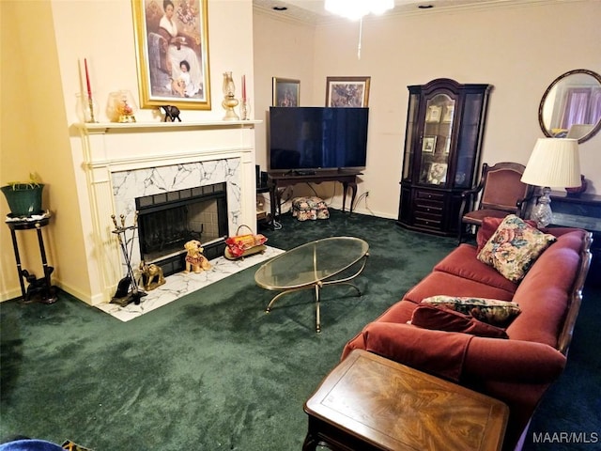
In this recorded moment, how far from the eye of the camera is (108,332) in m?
2.79

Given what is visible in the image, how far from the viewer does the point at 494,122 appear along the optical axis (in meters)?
4.79

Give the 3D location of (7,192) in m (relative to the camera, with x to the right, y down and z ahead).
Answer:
(-2.18, -0.25, 2.91)

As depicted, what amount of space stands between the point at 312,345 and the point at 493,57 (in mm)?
4096

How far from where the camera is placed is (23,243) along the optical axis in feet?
10.7

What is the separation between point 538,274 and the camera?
217 centimetres

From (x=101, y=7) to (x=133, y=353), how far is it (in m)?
2.45

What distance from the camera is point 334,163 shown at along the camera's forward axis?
5.64 m

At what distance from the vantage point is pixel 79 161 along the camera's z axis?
114 inches

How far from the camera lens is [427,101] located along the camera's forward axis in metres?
4.90

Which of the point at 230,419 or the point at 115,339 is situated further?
the point at 115,339

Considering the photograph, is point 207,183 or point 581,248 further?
point 207,183

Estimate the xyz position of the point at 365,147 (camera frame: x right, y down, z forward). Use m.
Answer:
(0.97, -1.16, 5.79)

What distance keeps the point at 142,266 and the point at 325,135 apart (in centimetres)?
315

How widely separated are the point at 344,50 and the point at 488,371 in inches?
210

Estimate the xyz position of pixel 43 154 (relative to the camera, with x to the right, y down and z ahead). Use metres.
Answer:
(-2.07, -0.57, 3.13)

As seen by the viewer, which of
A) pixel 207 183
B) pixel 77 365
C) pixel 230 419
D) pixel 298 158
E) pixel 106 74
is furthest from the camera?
pixel 298 158

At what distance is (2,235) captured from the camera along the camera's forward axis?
3121mm

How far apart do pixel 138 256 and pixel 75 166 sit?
922 millimetres

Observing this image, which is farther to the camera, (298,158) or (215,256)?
(298,158)

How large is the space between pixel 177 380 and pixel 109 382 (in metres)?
0.38

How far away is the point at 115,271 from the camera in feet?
10.8

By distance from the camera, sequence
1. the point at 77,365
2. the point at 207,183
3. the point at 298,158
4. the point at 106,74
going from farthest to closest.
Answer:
the point at 298,158 → the point at 207,183 → the point at 106,74 → the point at 77,365
